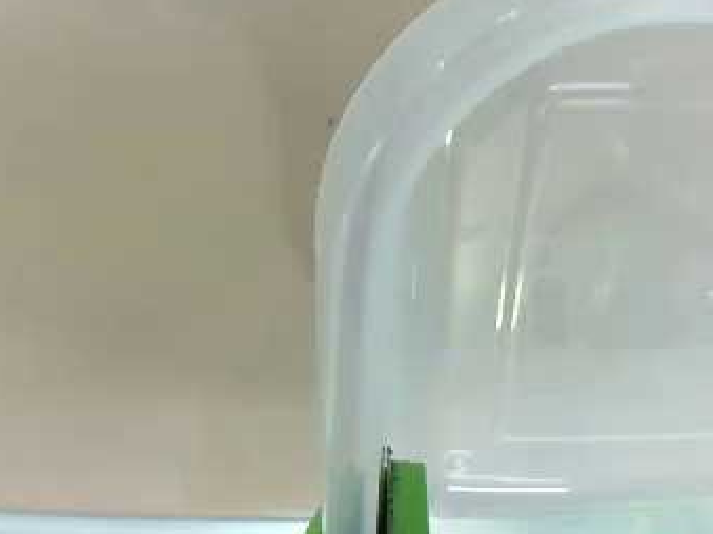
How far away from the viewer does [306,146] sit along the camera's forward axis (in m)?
0.208

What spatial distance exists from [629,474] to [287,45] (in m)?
0.176

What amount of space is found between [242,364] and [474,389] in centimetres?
7.6

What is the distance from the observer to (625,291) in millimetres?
210

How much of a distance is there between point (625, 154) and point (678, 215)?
0.085ft

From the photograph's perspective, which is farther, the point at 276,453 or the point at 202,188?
the point at 276,453

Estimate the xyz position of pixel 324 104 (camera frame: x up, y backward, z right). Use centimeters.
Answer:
(4.4, -20.3, -0.8)

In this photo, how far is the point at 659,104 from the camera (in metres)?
0.184

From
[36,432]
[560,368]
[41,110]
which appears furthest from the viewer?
[36,432]

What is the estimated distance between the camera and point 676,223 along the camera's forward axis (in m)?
0.201

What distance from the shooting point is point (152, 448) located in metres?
0.261

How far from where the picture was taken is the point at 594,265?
0.673 ft

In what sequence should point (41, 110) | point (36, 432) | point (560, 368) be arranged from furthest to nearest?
point (36, 432)
point (560, 368)
point (41, 110)

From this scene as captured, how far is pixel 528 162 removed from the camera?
18.9 centimetres

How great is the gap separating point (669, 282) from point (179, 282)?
0.480 ft

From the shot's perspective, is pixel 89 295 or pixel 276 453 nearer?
pixel 89 295

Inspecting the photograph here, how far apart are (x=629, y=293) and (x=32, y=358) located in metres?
0.191

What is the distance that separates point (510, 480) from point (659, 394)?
0.184ft

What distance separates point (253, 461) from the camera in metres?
0.267

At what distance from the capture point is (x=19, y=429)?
10.02 inches

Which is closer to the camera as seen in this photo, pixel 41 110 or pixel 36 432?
pixel 41 110

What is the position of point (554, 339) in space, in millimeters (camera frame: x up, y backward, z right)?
(-20, -215, 57)

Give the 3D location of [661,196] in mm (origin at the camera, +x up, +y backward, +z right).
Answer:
(20, -197, 83)
